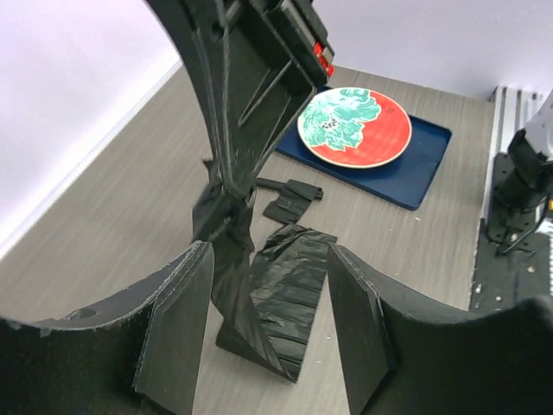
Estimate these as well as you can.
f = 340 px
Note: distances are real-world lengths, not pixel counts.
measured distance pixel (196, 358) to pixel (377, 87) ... 29.8 inches
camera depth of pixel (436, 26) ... 27.5 inches
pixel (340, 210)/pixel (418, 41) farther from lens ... pixel (418, 41)
